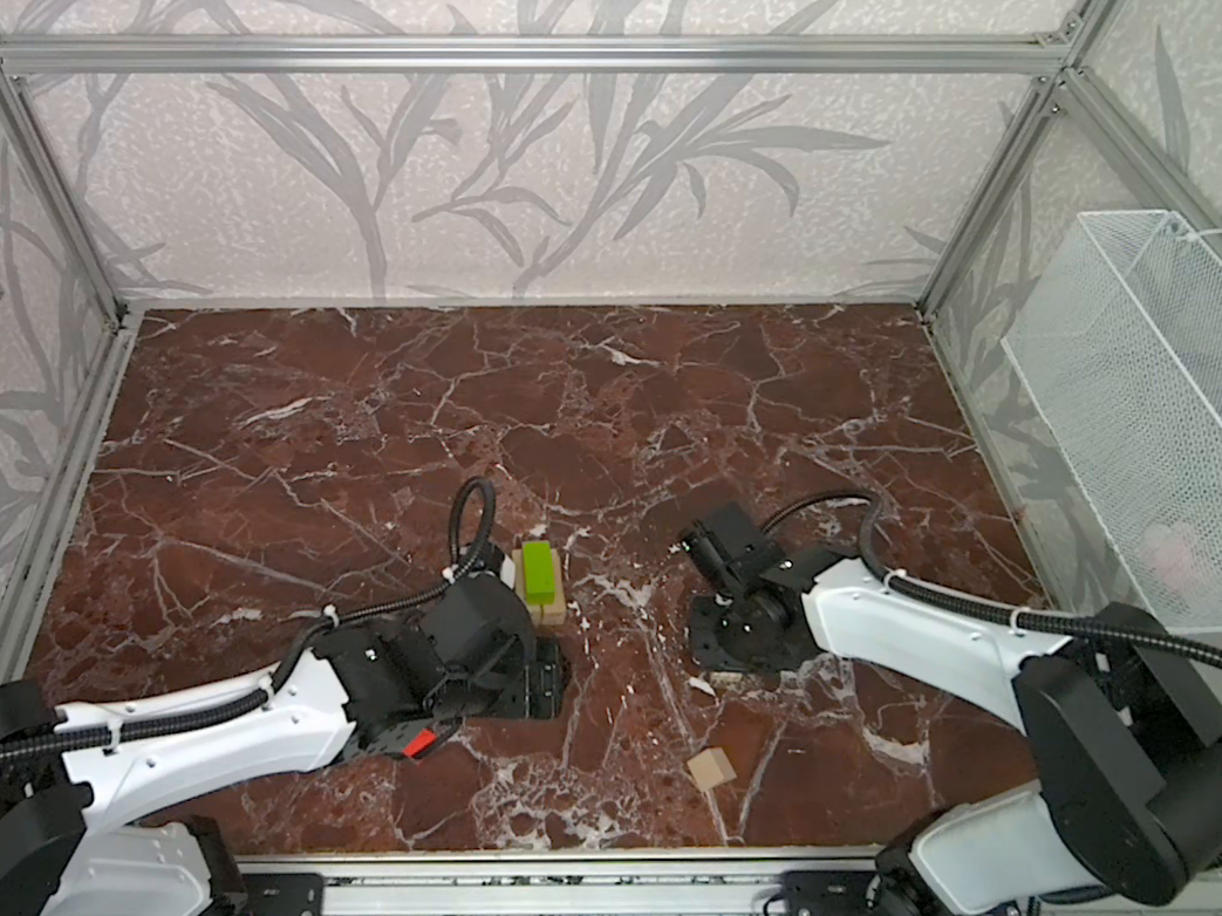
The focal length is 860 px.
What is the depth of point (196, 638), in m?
0.925
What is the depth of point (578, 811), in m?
0.813
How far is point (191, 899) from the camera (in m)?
0.616
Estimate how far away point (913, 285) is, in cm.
127.7
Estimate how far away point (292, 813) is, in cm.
81.3
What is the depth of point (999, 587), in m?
0.967
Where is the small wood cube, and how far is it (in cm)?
(710, 770), 82.9 cm
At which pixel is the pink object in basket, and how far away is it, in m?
(1166, 551), 0.764 m
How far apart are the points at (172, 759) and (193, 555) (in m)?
0.547
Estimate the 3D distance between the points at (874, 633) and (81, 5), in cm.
98.2
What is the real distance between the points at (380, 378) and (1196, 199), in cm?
90.3
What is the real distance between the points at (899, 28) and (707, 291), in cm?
42.5
